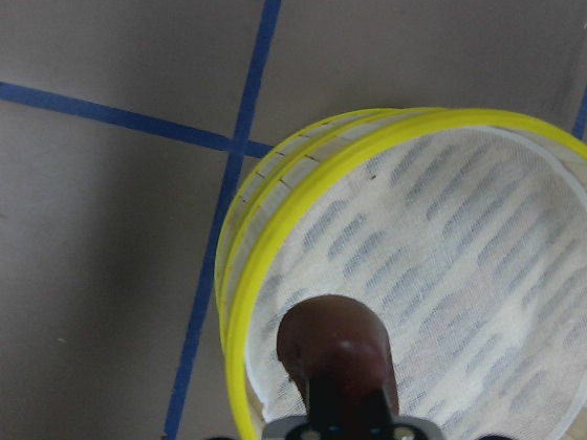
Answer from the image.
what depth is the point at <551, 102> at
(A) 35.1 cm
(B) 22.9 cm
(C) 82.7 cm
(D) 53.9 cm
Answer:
(A)
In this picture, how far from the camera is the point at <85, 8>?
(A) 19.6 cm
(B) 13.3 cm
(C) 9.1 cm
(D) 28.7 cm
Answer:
(D)
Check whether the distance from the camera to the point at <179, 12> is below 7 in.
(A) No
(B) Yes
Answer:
(A)
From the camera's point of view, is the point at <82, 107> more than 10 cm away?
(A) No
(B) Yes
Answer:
(B)
